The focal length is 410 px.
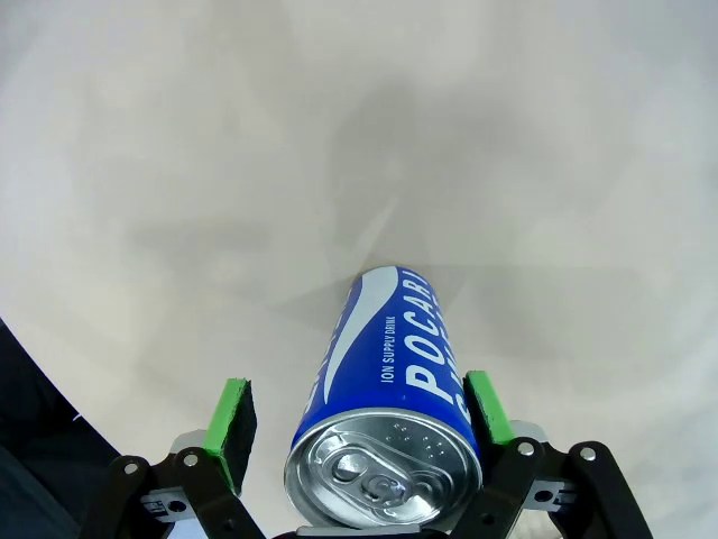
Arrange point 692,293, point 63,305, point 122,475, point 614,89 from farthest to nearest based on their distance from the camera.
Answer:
point 63,305 > point 692,293 > point 614,89 > point 122,475

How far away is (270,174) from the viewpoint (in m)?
0.203

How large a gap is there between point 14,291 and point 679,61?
48.9cm

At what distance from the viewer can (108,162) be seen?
20.5cm

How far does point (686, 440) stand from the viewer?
23.9 centimetres

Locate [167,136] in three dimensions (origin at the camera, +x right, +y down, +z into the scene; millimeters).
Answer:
(-105, -77, 199)

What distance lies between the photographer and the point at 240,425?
11.9 cm

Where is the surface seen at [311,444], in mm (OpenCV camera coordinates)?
(-12, 44, 99)

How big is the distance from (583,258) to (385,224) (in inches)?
4.50

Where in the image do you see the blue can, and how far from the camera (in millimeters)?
[388,392], 102 millimeters

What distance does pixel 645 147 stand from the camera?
18.3 cm

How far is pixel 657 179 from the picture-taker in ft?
0.616

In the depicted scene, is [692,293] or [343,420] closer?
[343,420]

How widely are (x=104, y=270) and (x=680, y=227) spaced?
363 mm

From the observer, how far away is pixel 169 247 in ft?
0.714

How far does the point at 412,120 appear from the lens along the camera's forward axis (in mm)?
191

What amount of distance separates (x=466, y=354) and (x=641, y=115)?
175 mm
